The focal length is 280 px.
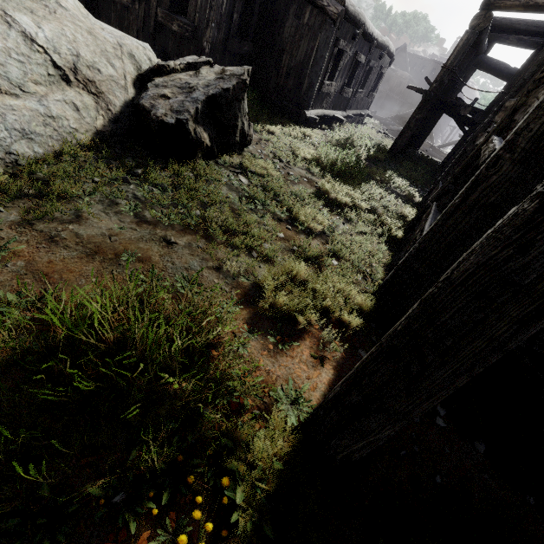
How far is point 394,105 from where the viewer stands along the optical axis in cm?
4756

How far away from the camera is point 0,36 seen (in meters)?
3.26

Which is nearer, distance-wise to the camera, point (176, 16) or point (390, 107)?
point (176, 16)

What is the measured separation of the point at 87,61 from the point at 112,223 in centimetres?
293

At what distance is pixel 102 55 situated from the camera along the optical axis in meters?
4.34

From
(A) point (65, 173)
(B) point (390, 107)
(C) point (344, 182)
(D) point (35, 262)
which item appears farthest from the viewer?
(B) point (390, 107)

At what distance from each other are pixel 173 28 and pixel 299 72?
3.76 metres

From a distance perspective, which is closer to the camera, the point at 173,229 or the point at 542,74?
the point at 173,229

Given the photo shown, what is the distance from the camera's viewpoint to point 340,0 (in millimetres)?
7765

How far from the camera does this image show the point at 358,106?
14069 mm

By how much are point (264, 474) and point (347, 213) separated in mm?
4656

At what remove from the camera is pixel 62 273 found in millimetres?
2420

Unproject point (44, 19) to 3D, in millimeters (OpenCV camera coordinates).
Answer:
(-3065, -3408, 3787)

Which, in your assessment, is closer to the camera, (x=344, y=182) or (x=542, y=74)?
(x=542, y=74)

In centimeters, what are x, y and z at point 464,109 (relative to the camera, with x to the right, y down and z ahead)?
(675, -567, 967)

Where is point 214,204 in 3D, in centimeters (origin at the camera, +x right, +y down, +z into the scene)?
(-84, -99, 409)

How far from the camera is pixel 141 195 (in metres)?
3.65

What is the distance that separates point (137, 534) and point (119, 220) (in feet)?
9.16

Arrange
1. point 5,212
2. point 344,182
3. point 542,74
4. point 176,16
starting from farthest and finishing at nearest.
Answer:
point 176,16
point 344,182
point 542,74
point 5,212

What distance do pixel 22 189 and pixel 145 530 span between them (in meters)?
3.39

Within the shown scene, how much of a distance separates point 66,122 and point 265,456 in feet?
15.3

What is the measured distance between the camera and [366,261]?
4388 mm

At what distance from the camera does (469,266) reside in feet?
3.94
